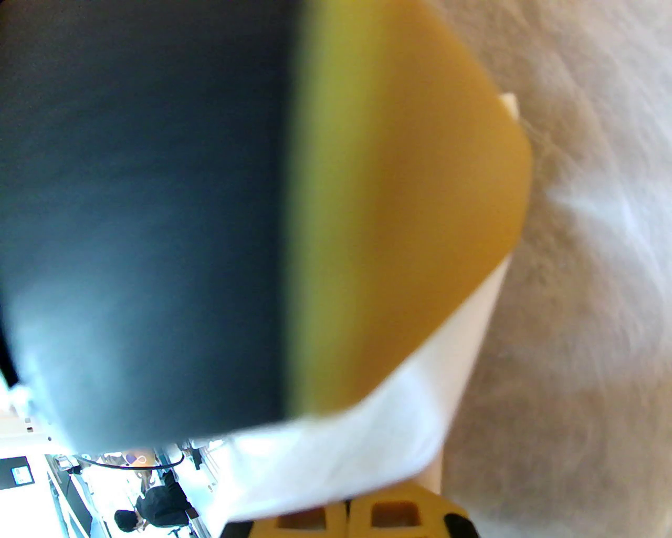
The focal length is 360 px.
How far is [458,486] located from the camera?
79 mm

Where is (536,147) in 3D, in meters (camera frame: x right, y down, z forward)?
(0.035, -0.025, 0.051)

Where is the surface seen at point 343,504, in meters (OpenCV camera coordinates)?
(0.000, 0.047, 0.067)

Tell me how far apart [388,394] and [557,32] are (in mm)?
85

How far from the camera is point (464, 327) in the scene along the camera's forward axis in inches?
2.74

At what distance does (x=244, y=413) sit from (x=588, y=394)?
0.060 m

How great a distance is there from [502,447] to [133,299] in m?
0.077

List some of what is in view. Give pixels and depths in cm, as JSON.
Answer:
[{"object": "napkin", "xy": [367, 431], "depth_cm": 8.4}]

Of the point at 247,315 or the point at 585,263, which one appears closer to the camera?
the point at 247,315

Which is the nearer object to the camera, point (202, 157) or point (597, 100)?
point (202, 157)

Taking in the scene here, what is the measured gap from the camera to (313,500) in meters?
0.068

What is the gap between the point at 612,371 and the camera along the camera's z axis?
0.047 meters

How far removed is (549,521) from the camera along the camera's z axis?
0.057 meters

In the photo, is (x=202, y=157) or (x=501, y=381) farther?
(x=501, y=381)

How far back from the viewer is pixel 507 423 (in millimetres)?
66

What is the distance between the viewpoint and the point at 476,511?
7.5 centimetres

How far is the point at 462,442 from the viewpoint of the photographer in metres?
0.076
